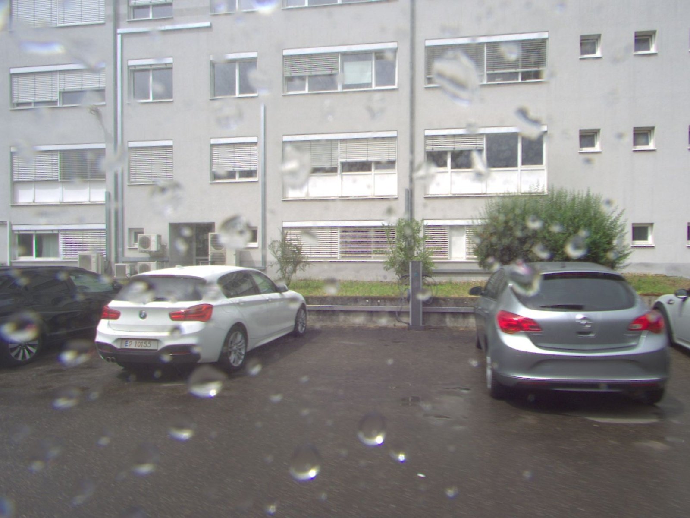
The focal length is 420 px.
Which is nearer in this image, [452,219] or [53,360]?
[53,360]

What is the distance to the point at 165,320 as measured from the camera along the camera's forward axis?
5.48 m

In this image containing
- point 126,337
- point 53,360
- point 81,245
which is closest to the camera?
point 126,337

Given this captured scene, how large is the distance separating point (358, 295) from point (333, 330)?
1.45 meters

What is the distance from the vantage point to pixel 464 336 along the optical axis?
8.35 meters

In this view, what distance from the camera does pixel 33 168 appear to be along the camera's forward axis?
60.3 feet

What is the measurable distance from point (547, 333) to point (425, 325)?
17.6 ft

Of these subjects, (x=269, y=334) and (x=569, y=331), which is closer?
(x=569, y=331)

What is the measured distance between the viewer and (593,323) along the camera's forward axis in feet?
12.9

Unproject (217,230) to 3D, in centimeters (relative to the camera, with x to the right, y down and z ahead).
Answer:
(-486, -103, 1658)

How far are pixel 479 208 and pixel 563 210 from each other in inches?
180

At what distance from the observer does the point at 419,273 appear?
29.8 feet

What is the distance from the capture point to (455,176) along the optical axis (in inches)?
585

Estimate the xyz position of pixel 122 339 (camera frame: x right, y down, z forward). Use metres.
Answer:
(-2.76, 0.97, 5.48)

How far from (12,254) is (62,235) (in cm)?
231

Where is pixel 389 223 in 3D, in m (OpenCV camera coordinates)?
(1.62, -1.21, 15.21)

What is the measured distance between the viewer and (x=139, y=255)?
17.2m

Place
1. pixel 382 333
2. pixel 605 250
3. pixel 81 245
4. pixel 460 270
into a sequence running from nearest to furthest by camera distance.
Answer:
pixel 382 333, pixel 605 250, pixel 460 270, pixel 81 245

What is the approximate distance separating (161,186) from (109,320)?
12.6 m

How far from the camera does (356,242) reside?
739 inches

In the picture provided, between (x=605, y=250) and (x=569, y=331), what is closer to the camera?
(x=569, y=331)

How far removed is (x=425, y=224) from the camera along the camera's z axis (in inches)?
590

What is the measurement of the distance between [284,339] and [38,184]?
15926 millimetres
